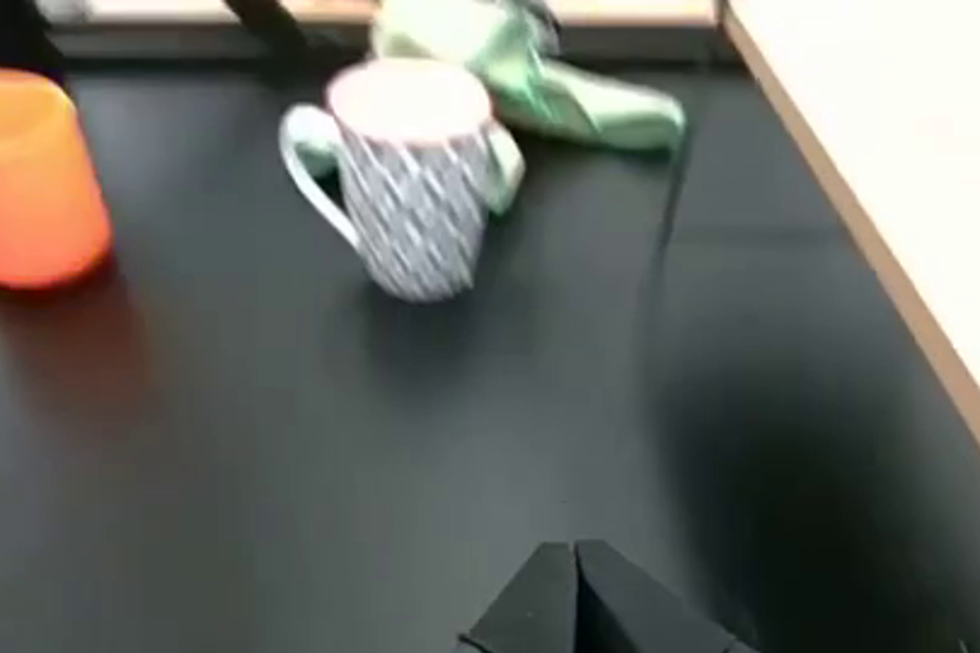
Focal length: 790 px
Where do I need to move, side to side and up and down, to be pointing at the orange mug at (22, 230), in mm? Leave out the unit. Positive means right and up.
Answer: (-266, 14)
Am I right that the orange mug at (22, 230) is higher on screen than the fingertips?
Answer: Yes
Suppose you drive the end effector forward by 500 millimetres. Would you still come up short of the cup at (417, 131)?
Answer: No
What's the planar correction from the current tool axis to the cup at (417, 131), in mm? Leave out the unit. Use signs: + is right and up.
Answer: (-47, 63)
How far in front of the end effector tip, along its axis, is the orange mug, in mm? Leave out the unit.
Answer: 342
